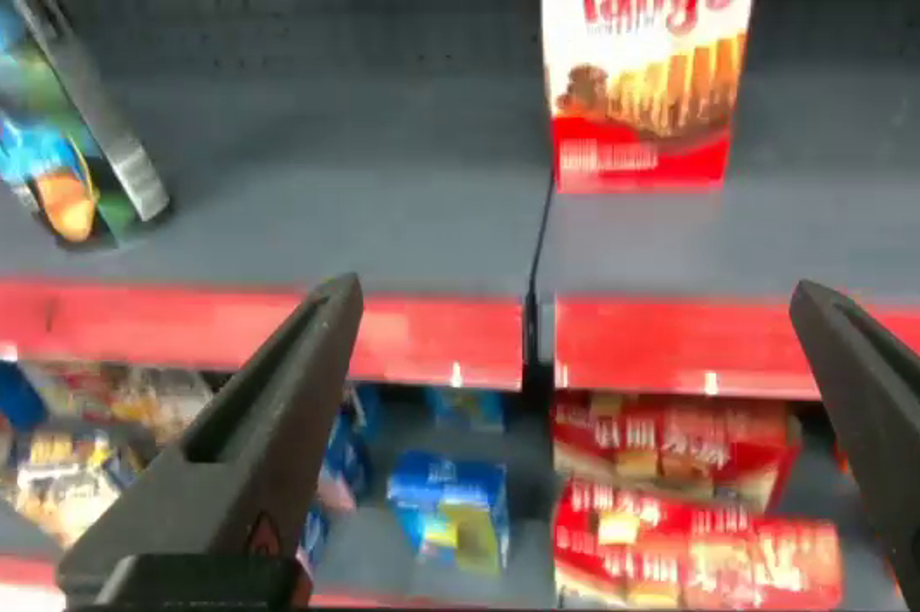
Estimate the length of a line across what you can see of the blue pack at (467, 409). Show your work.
True size ≈ 8.9 cm
Endpoints: (430, 407), (504, 411)
Size in the image = √((504 − 430)² + (411 − 407)²) = 74 px
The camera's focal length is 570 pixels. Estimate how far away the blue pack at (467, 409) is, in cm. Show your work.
Distance from the camera = focal length × true size ÷ size in the image = 570 × 8.9 ÷ 74 = 68.6 cm
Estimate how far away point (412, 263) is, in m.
0.298
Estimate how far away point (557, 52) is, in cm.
29.3
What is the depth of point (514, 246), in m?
0.301
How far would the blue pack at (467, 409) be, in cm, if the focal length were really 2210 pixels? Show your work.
Distance from the camera = focal length × true size ÷ size in the image = 2210 × 8.9 ÷ 74 = 265.8 cm
